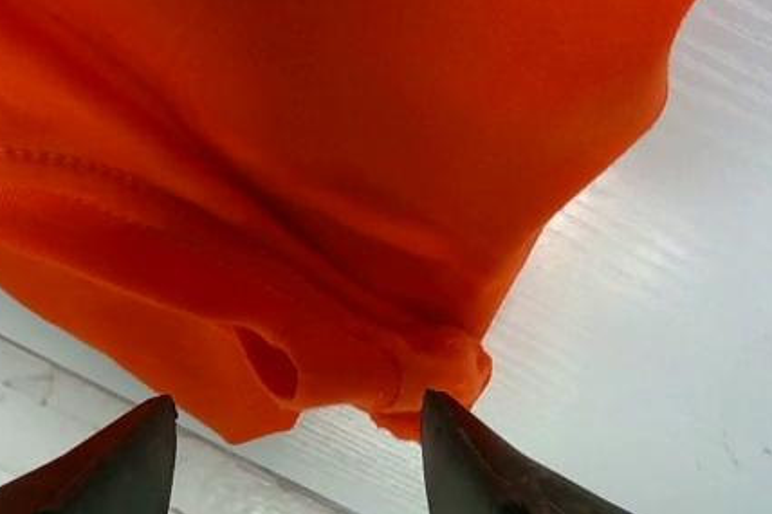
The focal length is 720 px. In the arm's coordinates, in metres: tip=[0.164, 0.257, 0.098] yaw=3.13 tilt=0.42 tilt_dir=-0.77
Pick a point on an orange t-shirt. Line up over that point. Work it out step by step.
Orange t-shirt: at (260, 130)
Spot straight below the gripper: (330, 347)
Error right in the picture ≈ -0.016 m
Error up in the picture ≈ 0.049 m
Picture right, in the arm's axes = (cos(yaw), sin(yaw)) = (cos(3.13), sin(3.13)) = (-1.000, 0.012)
Picture up, in the arm's axes = (-sin(yaw), cos(yaw)) = (-0.012, -1.000)
Move = error right × picture right + error up × picture up = -0.016 × (-1.000, 0.012) + 0.049 × (-0.012, -1.000) = (0.015, -0.049) m
Goal = tip + move = (0.164, 0.257) + (0.015, -0.049) = (0.179, 0.208) m
Length of the move = √(0.015² + (-0.049)²) = 0.051 m
Lined up already (within 0.02 m)? 0.051 ≥ 0.02, so no
